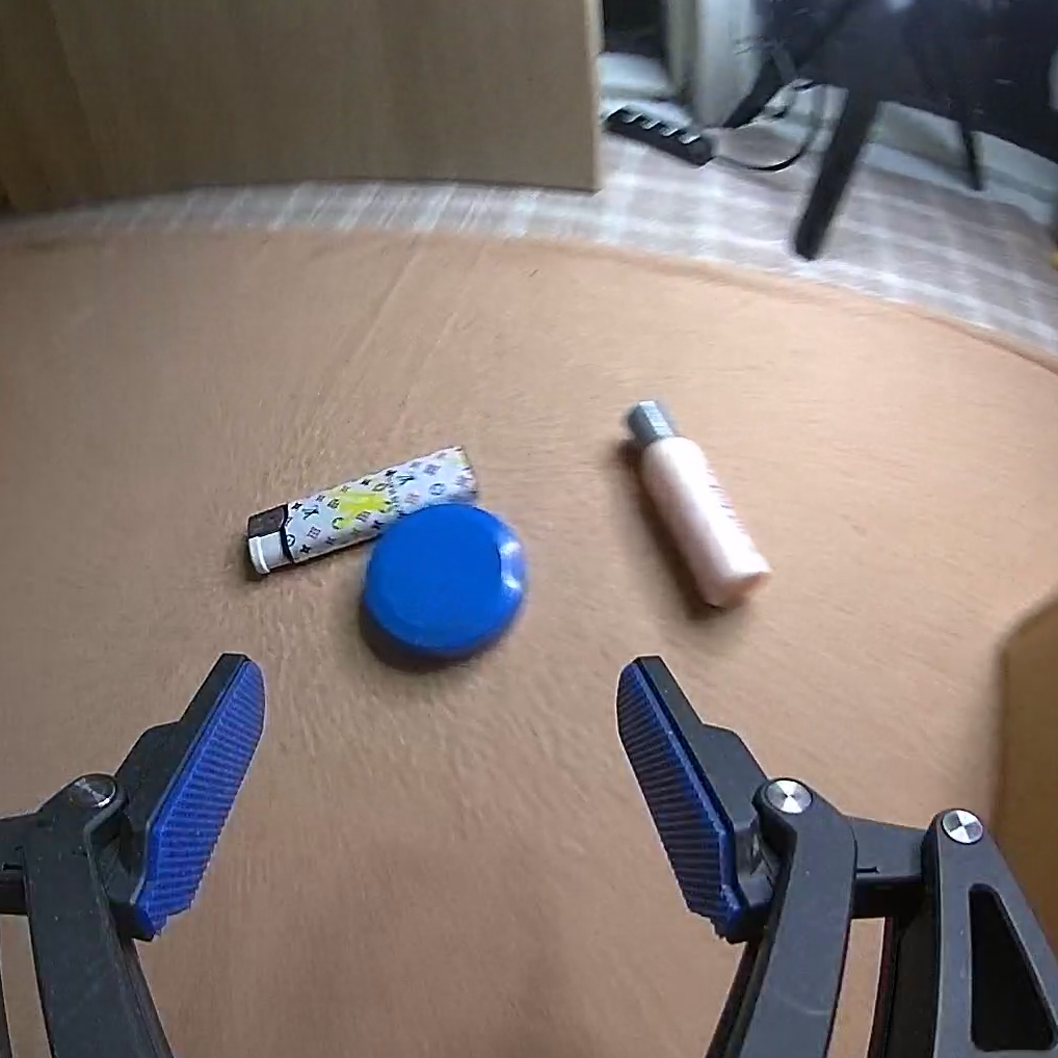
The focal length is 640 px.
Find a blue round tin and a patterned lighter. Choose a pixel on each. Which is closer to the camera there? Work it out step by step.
Blue round tin: at (443, 586), depth ≈ 19.5 cm
Patterned lighter: at (363, 508), depth ≈ 21.7 cm
Depths: 19.5 < 21.7
Closer: blue round tin
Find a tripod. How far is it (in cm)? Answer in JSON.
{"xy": [841, 142], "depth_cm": 22.4}
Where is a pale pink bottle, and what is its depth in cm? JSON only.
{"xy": [695, 506], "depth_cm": 18.7}
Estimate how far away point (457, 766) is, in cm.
17.0
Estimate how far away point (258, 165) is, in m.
0.369
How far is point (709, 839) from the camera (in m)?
0.068
